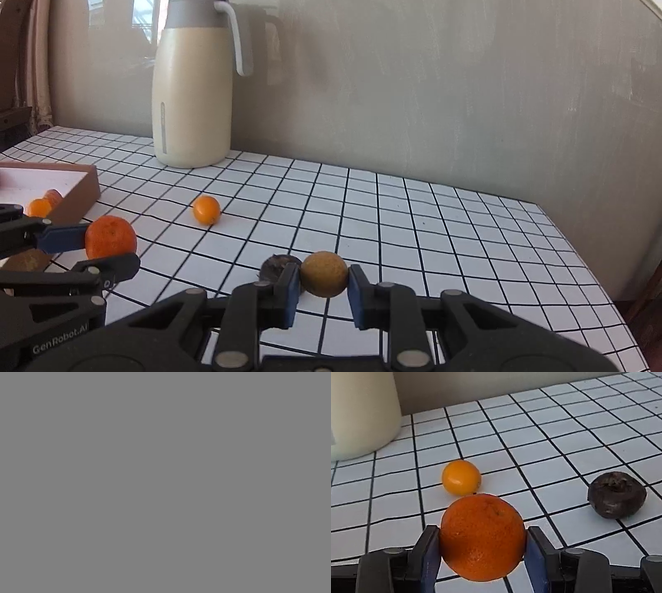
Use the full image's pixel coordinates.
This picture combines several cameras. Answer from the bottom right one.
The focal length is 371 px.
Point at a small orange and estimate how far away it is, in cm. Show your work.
Location: (460, 476)
Edges: (441, 478), (481, 478)
Span in pixels = 481 − 441 = 40 px
Actual span ≈ 3.4 cm
Depth = focal length × actual span / span in pixels = 371 × 3.4 / 40 = 31.5 cm
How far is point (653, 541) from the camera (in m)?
0.24
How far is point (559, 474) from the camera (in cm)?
33.4
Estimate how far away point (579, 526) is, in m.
0.27
